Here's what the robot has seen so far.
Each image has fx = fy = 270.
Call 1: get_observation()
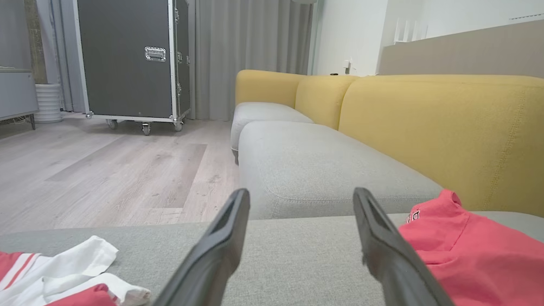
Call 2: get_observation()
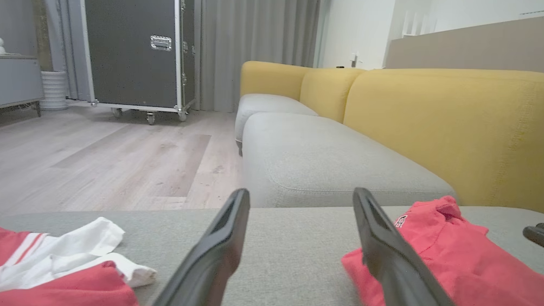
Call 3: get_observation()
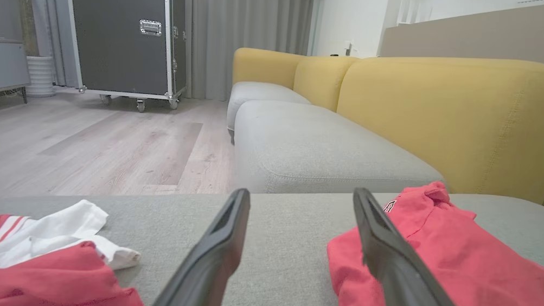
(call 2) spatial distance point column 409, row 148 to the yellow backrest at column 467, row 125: 0.260 m
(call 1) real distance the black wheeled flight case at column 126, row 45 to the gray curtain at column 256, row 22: 1.649 m
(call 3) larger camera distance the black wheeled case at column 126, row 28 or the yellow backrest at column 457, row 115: the black wheeled case
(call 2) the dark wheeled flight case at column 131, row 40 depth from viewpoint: 2.272 m
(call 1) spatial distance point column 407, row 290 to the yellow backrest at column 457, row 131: 0.876 m
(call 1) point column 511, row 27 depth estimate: 0.906 m
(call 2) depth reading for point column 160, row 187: 1.312 m
